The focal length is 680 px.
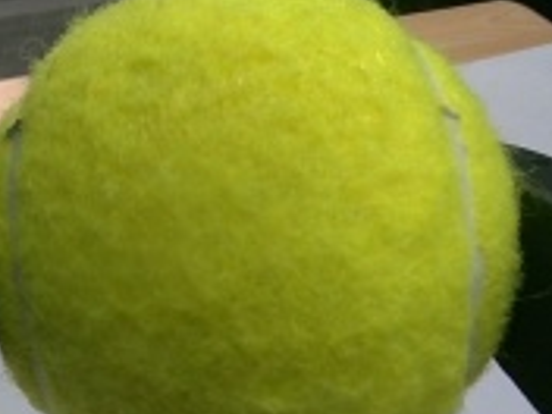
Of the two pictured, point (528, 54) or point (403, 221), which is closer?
point (403, 221)

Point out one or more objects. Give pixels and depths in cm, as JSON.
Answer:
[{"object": "tennis ball", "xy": [249, 236], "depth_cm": 7.0}]

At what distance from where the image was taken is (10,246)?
78 mm

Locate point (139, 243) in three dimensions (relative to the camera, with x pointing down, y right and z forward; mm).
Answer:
(4, -15, 71)

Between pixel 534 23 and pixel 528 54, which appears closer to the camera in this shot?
pixel 528 54

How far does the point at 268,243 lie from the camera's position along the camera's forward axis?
0.07 m

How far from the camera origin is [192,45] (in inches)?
2.93

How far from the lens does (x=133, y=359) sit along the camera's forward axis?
7.3 centimetres

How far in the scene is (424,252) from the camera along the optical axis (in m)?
0.07

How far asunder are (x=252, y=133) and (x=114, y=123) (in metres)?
0.01

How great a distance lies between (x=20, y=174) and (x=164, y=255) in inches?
0.87

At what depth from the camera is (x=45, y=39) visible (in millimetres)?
1678

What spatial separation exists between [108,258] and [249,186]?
0.02 meters

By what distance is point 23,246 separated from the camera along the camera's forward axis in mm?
77

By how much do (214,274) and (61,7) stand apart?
1909mm

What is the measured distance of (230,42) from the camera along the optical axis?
75 mm

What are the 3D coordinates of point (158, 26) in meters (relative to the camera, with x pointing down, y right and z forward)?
(-0.020, -0.013, 0.077)

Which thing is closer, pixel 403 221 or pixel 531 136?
pixel 403 221
